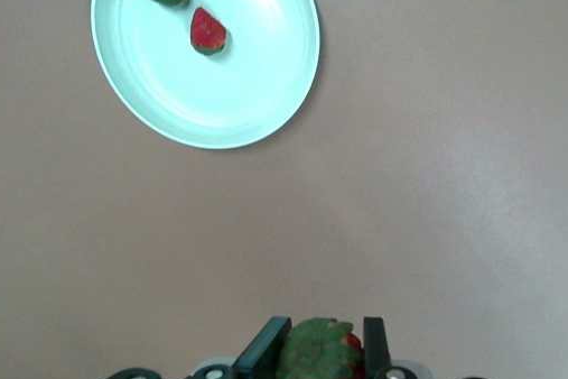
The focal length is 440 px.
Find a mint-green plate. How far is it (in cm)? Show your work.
Position in the image: (226, 99)
Edges: (93, 33), (318, 33)
Span in the image = 318 - 93 = 225 px
True span ≈ 19.7 cm
Depth = focal length * true span / span in the image = 440 * 19.7 / 225 = 38.5 cm
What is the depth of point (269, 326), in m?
0.150
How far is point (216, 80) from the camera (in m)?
0.409
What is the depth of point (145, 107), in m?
0.406
